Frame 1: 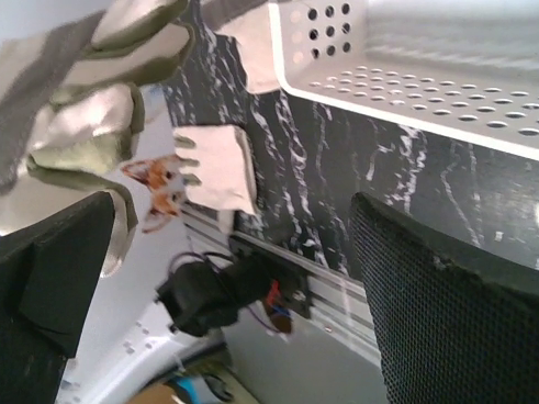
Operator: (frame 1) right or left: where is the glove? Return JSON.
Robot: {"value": "left"}
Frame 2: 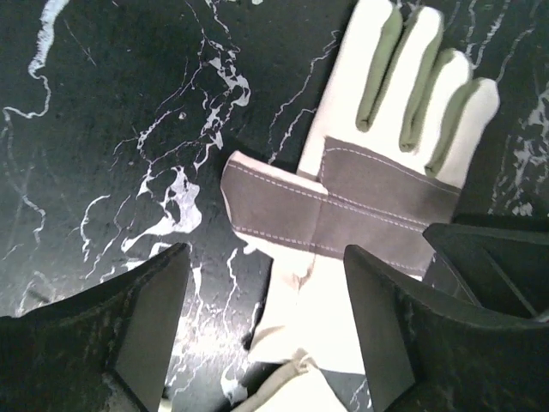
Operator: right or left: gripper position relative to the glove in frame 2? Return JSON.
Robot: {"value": "left"}
